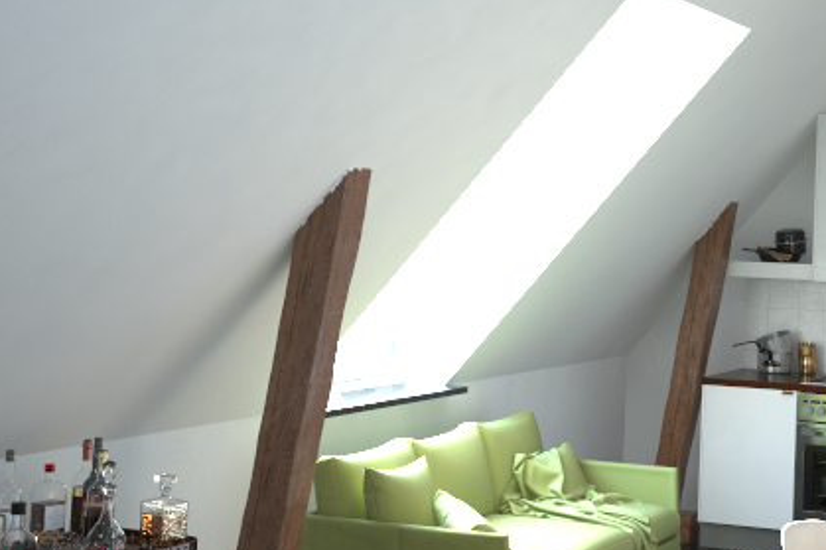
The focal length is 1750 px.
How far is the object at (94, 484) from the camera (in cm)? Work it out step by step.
Edges: (95, 436), (93, 528)
Actual size ~ 26.7 cm
Apparent size = sqrt((95 - 93)**2 + (528 - 436)**2) = 92 px
Depth = focal length * actual size / apparent size = 1750 * 26.7 / 92 = 507.9 cm
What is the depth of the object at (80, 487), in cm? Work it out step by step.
Edges: (87, 438), (75, 533)
Actual size ~ 28.5 cm
Apparent size = sqrt((87 - 75)**2 + (533 - 438)**2) = 96 px
Depth = focal length * actual size / apparent size = 1750 * 28.5 / 96 = 519.5 cm
